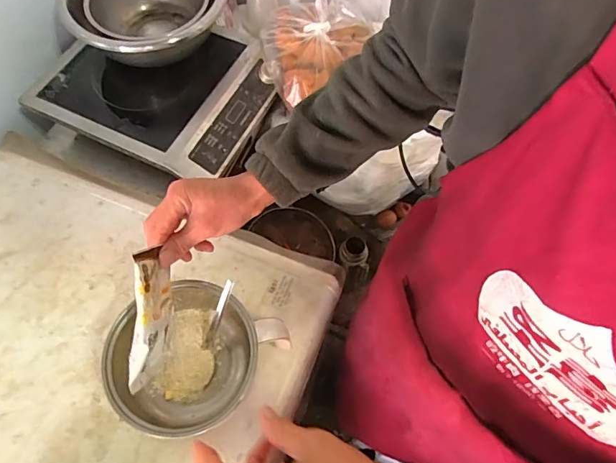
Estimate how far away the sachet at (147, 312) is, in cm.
46.9
